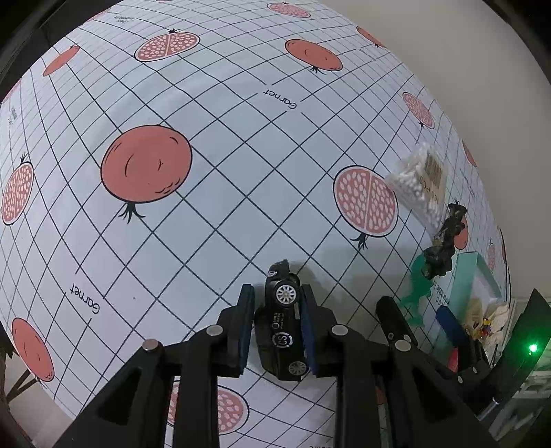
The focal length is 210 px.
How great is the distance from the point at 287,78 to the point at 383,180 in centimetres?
12.8

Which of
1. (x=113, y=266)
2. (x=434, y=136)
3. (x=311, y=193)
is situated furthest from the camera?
(x=434, y=136)

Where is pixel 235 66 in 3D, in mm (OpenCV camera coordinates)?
(-35, -144, 141)

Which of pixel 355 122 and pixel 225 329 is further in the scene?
pixel 355 122

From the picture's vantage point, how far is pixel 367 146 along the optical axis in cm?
16.9

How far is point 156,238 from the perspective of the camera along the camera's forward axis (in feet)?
0.363

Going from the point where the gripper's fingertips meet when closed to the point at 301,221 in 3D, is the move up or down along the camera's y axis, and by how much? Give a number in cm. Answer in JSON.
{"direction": "up", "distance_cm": 4.1}

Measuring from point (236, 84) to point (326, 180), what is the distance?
108 millimetres

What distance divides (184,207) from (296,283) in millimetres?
79

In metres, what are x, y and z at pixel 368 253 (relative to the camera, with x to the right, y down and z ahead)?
(0.072, 0.018, 0.152)

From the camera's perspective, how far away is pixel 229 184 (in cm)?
12.8

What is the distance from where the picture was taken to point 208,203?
0.402 feet

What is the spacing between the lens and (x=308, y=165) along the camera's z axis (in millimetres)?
146

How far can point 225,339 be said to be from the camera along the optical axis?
0.073m

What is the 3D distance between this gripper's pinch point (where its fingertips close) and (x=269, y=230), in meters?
0.035

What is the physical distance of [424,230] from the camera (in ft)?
0.592

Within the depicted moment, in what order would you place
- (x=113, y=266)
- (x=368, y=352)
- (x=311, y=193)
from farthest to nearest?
1. (x=311, y=193)
2. (x=113, y=266)
3. (x=368, y=352)

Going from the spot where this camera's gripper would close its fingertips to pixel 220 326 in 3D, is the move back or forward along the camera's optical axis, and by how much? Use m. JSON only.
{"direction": "back", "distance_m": 0.051}

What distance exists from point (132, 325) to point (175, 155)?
0.366 feet

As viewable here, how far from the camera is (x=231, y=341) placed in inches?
2.84

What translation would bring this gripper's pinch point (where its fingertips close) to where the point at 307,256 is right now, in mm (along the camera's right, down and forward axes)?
(21, -18, 6)

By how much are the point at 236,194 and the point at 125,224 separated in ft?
0.241

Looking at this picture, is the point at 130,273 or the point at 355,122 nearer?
the point at 130,273

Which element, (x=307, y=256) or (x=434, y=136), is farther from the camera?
(x=434, y=136)

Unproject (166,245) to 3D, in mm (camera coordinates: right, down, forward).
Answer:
(-64, 9, 112)

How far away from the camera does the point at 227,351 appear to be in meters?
0.069

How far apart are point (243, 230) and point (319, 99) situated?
136 millimetres
